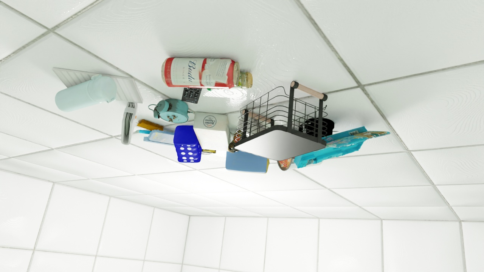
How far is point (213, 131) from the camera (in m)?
1.127
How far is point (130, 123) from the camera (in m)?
1.062
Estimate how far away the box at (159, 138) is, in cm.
129.0
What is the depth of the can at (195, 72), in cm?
78.2
